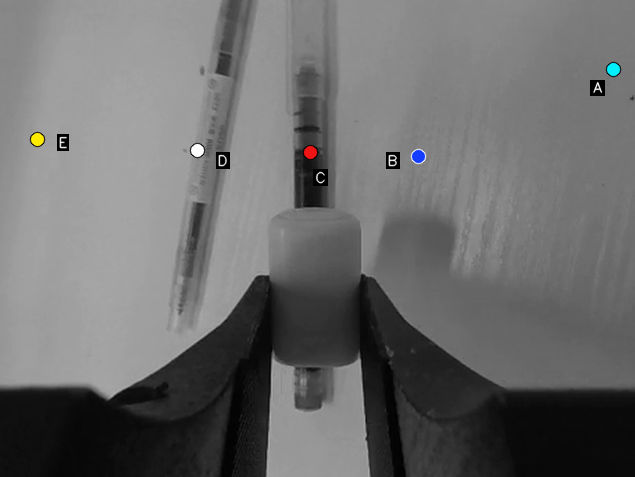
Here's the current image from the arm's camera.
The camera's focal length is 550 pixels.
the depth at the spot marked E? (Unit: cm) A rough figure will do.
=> 28 centimetres
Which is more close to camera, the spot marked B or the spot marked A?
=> the spot marked A
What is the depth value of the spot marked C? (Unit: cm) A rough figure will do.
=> 18 centimetres
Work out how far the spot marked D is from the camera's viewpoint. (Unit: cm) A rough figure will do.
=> 21 centimetres
